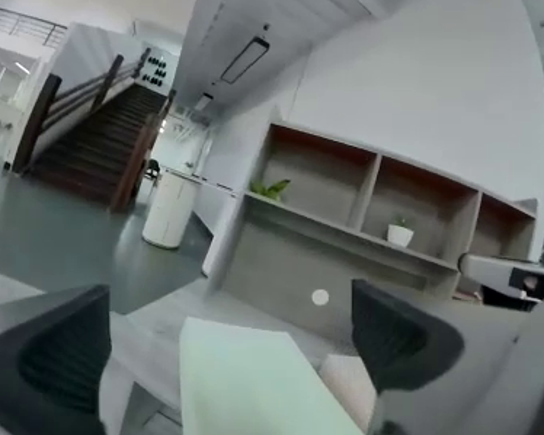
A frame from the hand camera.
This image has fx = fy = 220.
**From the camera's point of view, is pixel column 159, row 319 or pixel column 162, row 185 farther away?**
pixel column 162, row 185

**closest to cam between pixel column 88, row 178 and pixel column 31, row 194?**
pixel column 31, row 194

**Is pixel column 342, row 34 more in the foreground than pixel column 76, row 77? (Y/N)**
Y

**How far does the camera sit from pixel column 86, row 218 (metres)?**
approx. 1.73 m

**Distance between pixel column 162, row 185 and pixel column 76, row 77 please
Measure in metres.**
approx. 2.40 m

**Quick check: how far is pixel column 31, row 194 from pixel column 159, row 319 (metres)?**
approx. 2.43 m

